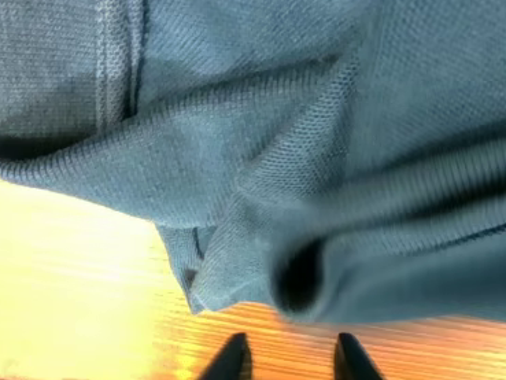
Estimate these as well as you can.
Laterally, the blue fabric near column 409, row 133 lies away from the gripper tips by 1 inch right.
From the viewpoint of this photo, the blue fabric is 4 inches away.
